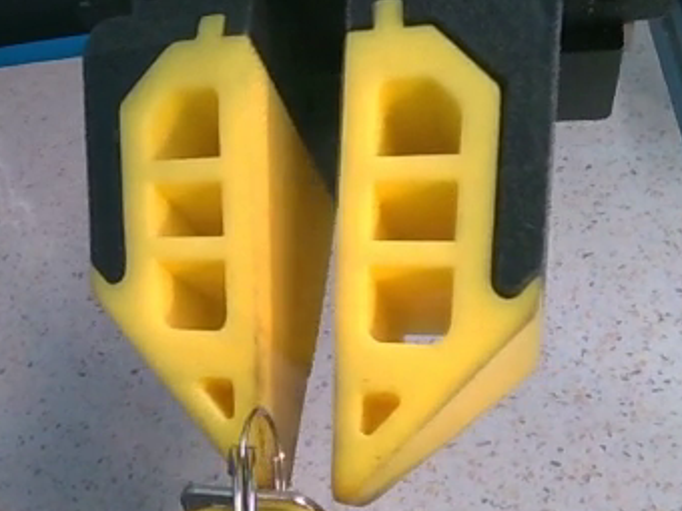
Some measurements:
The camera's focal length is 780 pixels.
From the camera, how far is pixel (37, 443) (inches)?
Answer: Close to 15.0 in.
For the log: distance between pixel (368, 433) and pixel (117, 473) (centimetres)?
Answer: Close to 29.3 cm.
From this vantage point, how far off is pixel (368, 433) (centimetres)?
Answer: It's roughly 10.2 cm from the lens.
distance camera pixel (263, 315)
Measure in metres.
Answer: About 0.105 m from the camera.
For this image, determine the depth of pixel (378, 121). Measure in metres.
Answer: 0.103 m or so.
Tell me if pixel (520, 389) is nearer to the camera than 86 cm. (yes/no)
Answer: Yes.
